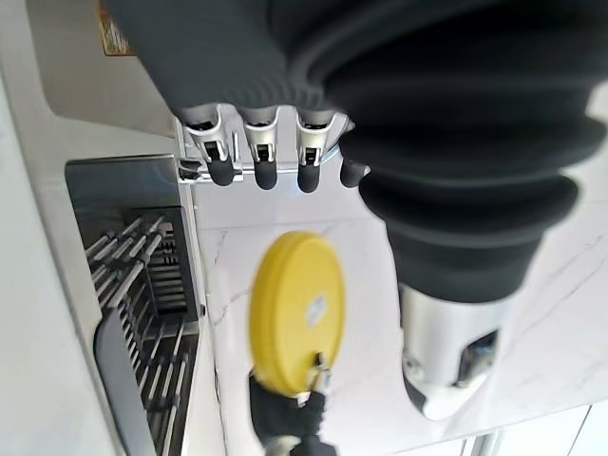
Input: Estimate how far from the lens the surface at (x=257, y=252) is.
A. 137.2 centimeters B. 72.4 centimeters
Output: B
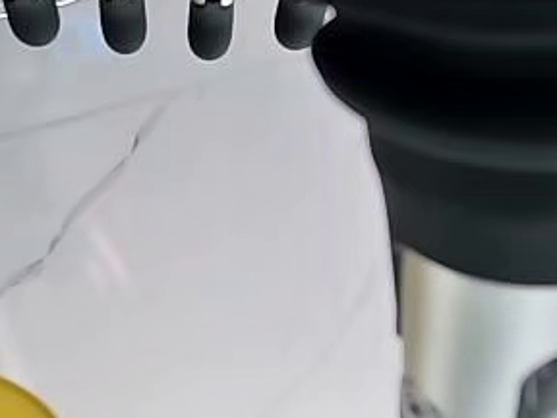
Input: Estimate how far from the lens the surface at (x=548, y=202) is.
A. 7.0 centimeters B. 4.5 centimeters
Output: A
